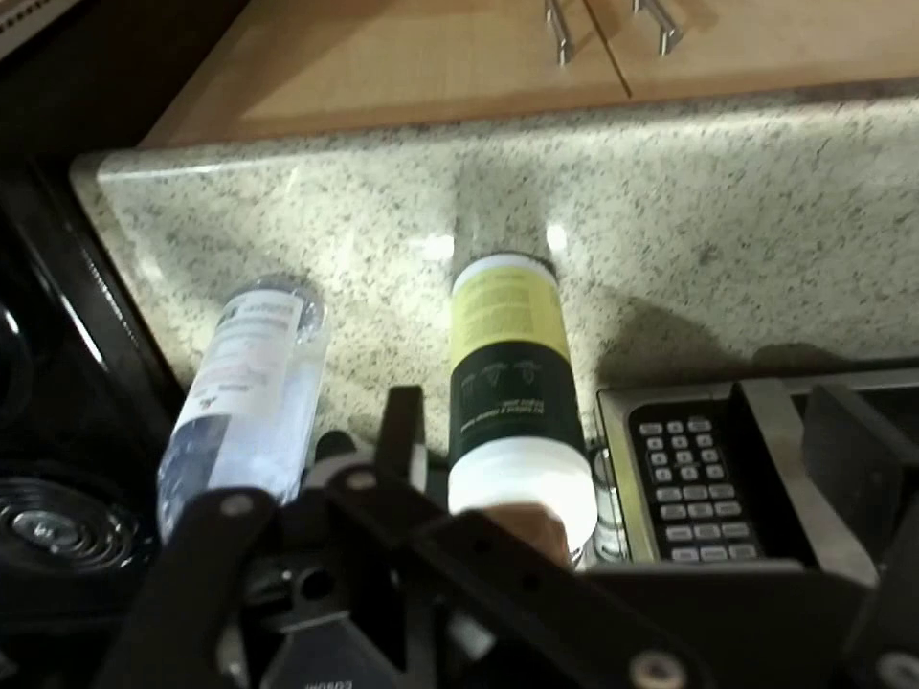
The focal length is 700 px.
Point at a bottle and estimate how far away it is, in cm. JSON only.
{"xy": [238, 441], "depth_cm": 40.7}
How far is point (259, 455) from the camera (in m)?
0.409
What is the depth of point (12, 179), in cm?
43.9
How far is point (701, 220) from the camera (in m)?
0.513
